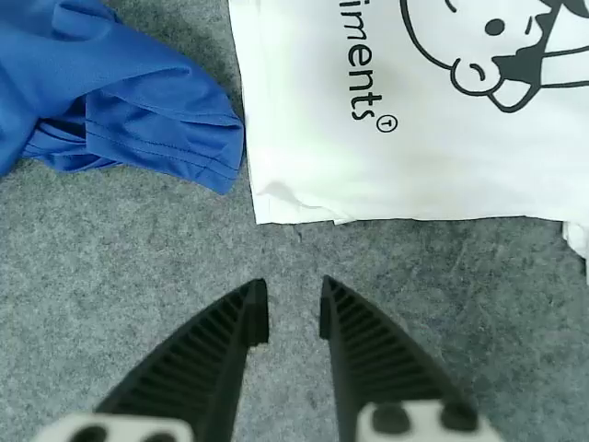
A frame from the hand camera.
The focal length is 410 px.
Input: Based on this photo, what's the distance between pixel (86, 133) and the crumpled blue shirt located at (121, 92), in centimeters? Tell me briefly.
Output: approx 3.2 cm
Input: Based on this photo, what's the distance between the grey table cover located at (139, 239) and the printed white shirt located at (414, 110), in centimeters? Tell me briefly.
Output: approx 19.2 cm
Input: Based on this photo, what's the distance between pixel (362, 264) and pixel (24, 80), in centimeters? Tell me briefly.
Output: approx 21.6 cm
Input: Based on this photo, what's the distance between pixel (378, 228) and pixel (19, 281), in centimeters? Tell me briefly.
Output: approx 24.4 cm
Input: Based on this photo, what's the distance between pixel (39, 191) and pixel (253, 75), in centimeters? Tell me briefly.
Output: approx 16.2 cm
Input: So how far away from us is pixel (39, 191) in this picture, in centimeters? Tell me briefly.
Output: 27.9 cm from the camera.
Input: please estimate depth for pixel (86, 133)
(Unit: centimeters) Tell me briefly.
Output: Approximately 24.0 cm.
